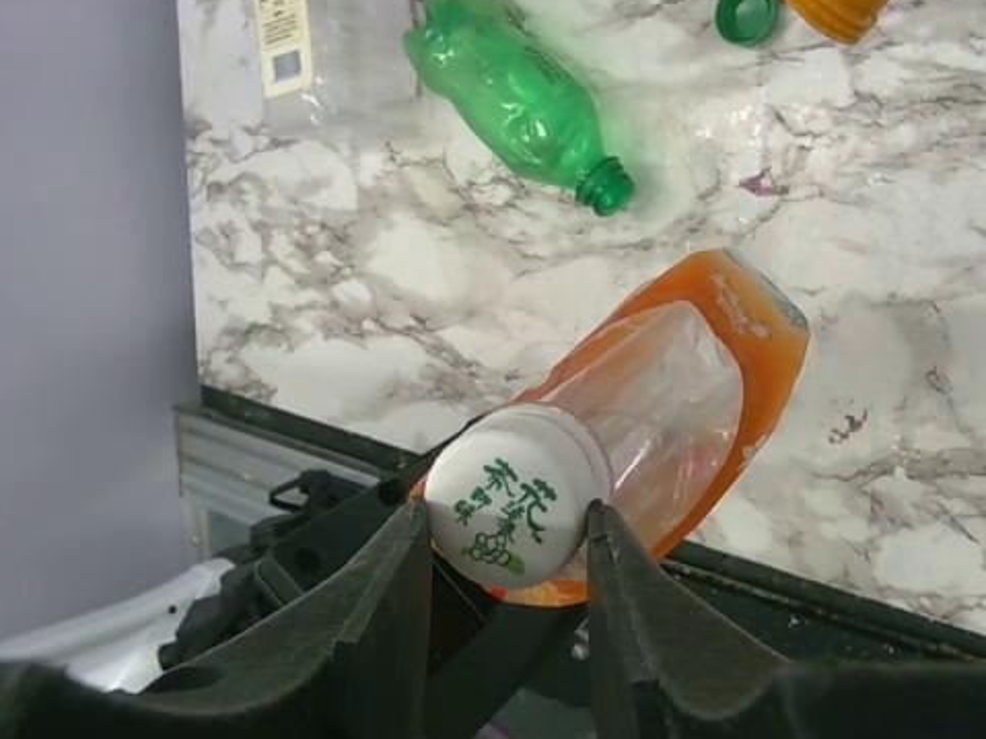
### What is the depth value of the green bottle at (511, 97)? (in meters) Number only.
0.435

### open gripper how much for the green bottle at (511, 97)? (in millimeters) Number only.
59

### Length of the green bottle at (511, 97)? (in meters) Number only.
0.160

